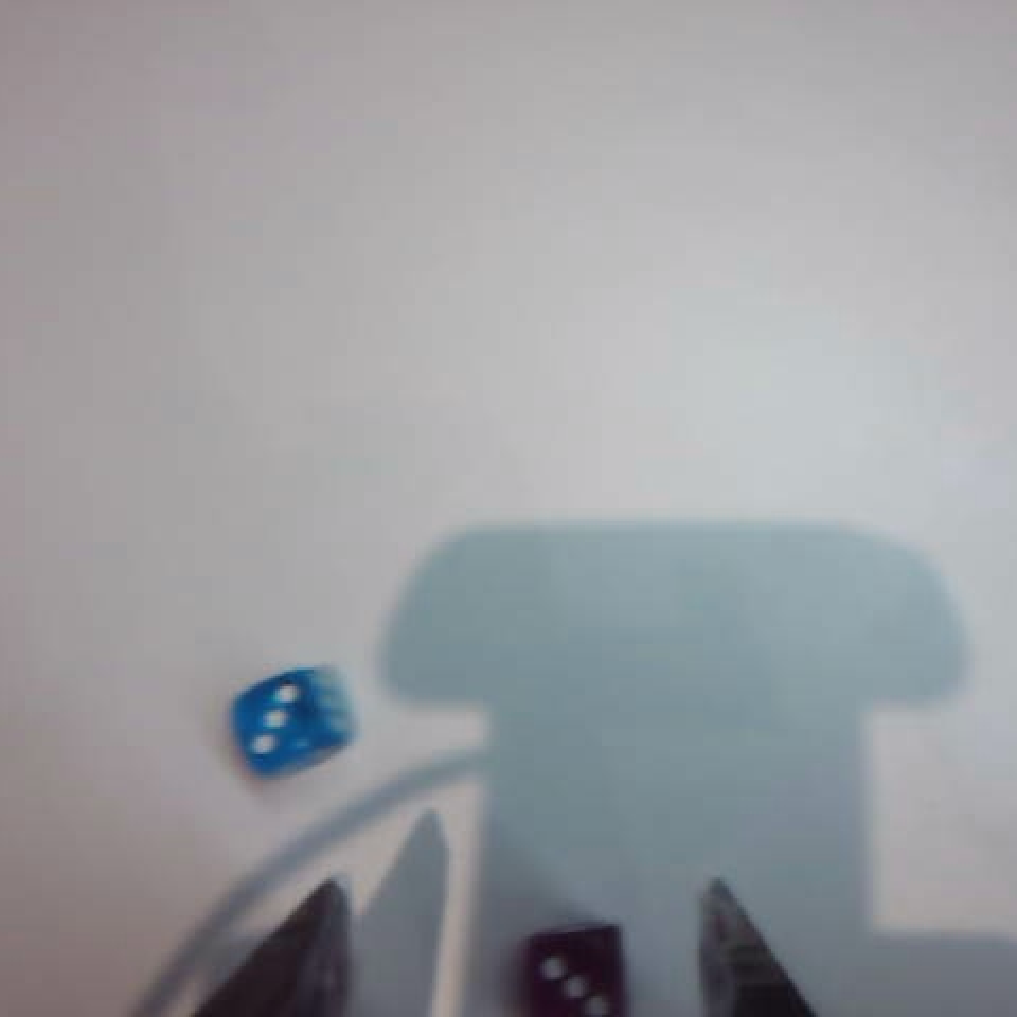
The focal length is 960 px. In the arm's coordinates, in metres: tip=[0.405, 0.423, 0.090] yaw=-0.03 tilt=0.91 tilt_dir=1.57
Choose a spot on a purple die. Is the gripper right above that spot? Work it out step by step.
Purple die: at (575, 975)
Spot straight below the gripper: (561, 878)
Gap right in the image ≈ 0.003 m
Gap up in the image ≈ -0.011 m
Image right, in the arm's axes = (cos(yaw), sin(yaw)) = (cos(-0.03), sin(-0.03)) = (1.000, -0.030)
Image up, in the arm's axes = (-sin(yaw), cos(yaw)) = (0.030, 1.000)
Move = gap right × image right + gap up × image up = 0.003 × (1.000, -0.030) + (-0.011) × (0.030, 1.000) = (0.003, -0.011) m
Goal = tip + move = (0.405, 0.423) + (0.003, -0.011) = (0.408, 0.412) m
Distance to move = √(0.003² + (-0.011)²) = 0.011 m
Lined up (within 0.02 m)? 0.011 < 0.02, so yes
